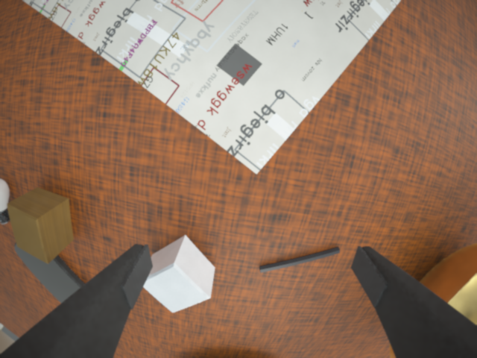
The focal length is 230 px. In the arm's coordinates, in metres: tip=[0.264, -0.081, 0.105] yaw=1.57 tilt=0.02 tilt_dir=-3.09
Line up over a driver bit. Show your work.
Driver bit: pixel (299, 259)
Spot straight below the gripper: (252, 223)
Gap right in the image ≈ 0.035 m
Gap up in the image ≈ -0.028 m
Image right, in the arm's axes = (cos(yaw), sin(yaw)) = (cos(1.57), sin(1.57)) = (0.001, 1.000)
Image up, in the arm's axes = (-sin(yaw), cos(yaw)) = (-1.000, 0.001)
Move = gap right × image right + gap up × image up = 0.035 × (0.001, 1.000) + (-0.028) × (-1.000, 0.001) = (0.028, 0.035) m
New position = tip + move = (0.264, -0.081) + (0.028, 0.035) = (0.292, -0.046) m
Length of the move = √(0.028² + 0.035²) = 0.045 m
Lined up before moving (within 0.02 m)? 0.045 ≥ 0.02, so no
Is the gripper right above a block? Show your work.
Block: pixel (180, 275)
Spot straight below the gripper: (252, 223)
Gap right in the image ≈ -0.042 m
Gap up in the image ≈ -0.019 m
Image right, in the arm's axes = (cos(yaw), sin(yaw)) = (cos(1.57), sin(1.57)) = (0.001, 1.000)
Image up, in the arm's axes = (-sin(yaw), cos(yaw)) = (-1.000, 0.001)
Move = gap right × image right + gap up × image up = -0.042 × (0.001, 1.000) + (-0.019) × (-1.000, 0.001) = (0.019, -0.042) m
New position = tip + move = (0.264, -0.081) + (0.019, -0.042) = (0.283, -0.123) m
Length of the move = √(0.019² + (-0.042)²) = 0.046 m
Lined up (within 0.02 m)? 0.046 ≥ 0.02, so no
